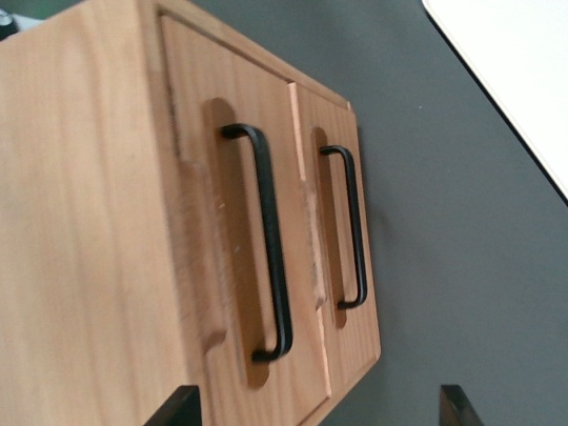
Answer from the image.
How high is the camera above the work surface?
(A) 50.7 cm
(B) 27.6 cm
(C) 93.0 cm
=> A
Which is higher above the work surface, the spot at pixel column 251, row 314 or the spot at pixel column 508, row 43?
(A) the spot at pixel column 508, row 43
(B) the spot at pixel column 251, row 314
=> B
